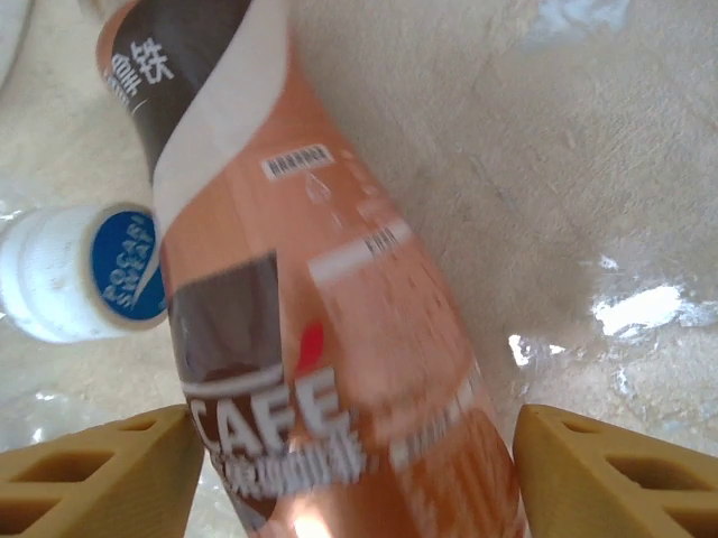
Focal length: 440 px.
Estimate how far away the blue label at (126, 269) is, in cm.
9.5
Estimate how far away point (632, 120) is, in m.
0.089
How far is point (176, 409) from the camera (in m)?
0.087
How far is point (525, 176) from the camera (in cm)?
9.8
